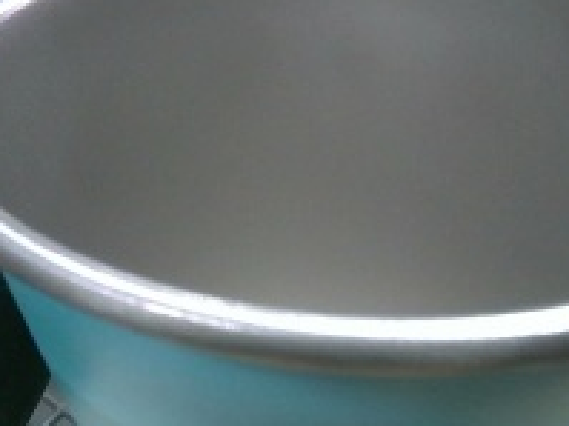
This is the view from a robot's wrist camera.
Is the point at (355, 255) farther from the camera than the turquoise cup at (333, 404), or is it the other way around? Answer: point at (355, 255)
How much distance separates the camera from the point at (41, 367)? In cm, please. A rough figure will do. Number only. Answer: 9
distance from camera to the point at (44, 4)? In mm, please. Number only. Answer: 85
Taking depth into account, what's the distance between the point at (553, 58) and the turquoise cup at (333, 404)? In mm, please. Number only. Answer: 73
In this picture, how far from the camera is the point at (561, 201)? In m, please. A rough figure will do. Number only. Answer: 0.10
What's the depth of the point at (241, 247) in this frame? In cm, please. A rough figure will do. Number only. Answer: 14
